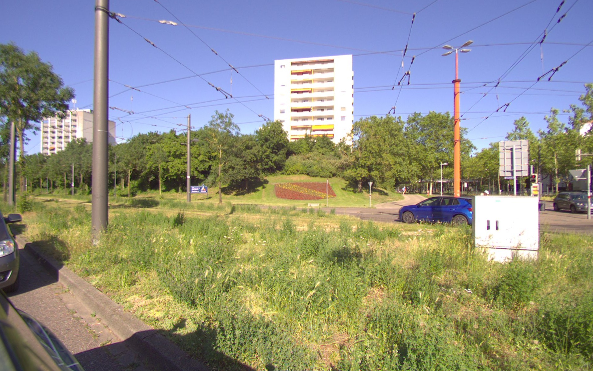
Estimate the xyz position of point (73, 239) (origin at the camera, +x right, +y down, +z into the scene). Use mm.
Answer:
(-4965, 1214, 7012)

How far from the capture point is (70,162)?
59.1 m

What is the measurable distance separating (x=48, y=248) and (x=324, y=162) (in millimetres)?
49809

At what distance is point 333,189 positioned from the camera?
49.0 meters

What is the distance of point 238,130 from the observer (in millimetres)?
25038

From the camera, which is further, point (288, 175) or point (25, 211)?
point (288, 175)

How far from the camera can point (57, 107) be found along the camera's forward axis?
15416 millimetres

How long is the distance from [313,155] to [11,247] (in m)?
53.8

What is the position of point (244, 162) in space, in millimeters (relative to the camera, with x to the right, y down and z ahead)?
(-7069, -3117, 45884)

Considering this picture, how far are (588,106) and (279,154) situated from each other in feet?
137

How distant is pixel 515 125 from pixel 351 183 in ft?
102

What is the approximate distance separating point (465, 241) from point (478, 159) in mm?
81458

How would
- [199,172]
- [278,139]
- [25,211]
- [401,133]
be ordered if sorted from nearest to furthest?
[25,211]
[278,139]
[199,172]
[401,133]

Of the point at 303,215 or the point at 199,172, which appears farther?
the point at 199,172

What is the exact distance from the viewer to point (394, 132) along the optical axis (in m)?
72.7

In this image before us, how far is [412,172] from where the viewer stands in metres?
69.3

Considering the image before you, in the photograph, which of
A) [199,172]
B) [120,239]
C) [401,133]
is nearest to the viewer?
[120,239]

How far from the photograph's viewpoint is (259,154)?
44.4m

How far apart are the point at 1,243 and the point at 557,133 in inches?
2302

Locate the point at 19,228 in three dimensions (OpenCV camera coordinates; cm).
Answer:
(-996, 156, 1126)

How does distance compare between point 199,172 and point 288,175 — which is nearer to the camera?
point 288,175

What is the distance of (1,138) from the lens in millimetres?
23966

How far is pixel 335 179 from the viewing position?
175 ft
